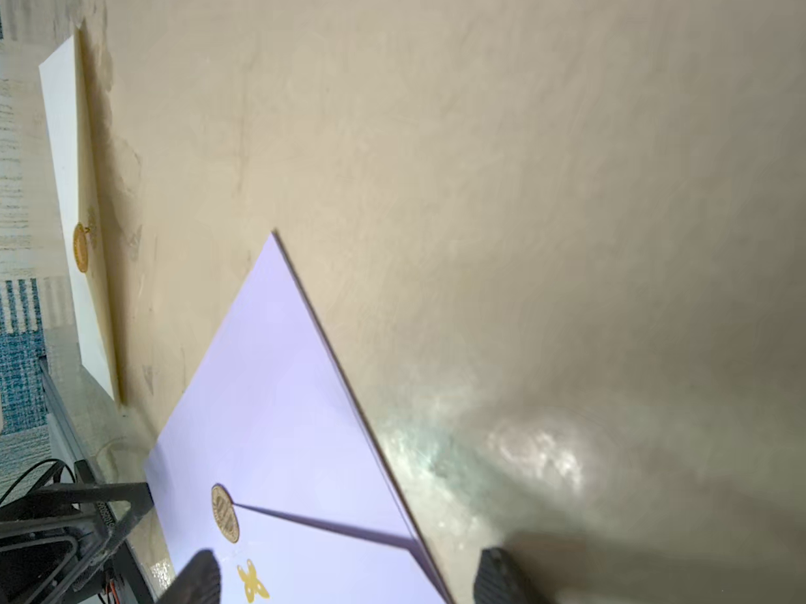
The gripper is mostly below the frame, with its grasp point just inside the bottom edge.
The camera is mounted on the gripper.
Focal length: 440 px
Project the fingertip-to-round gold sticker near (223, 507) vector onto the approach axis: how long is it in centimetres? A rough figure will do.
Roughly 9 centimetres.

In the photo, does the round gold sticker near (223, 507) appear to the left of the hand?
Yes.

